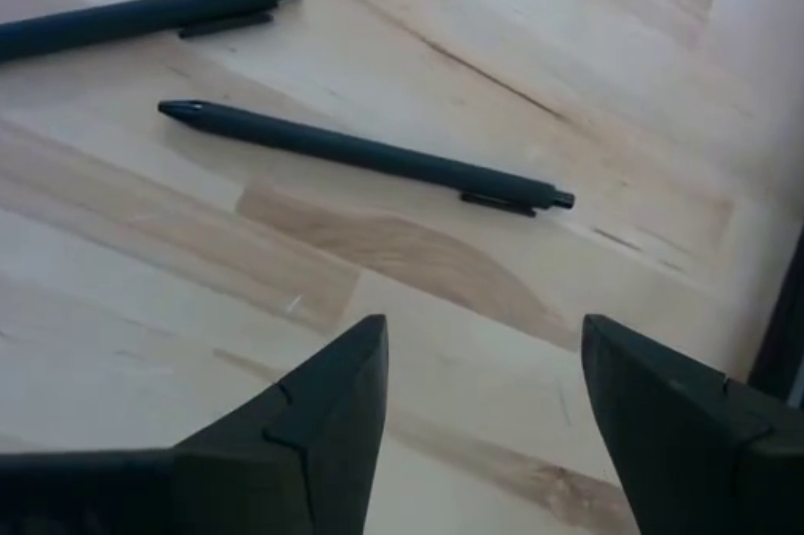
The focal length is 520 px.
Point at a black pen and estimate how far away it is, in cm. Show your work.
Pixel: (492, 188)
Edges: (158, 108), (571, 207)
Size in pixels = √((571 − 158)² + (207 − 108)²) = 425 px
Real size ≈ 14.7 cm
Depth = focal length × real size / size in pixels = 520 × 14.7 / 425 = 18.0 cm
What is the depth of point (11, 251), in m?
0.158
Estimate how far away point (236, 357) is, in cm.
17.4
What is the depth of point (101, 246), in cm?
16.4
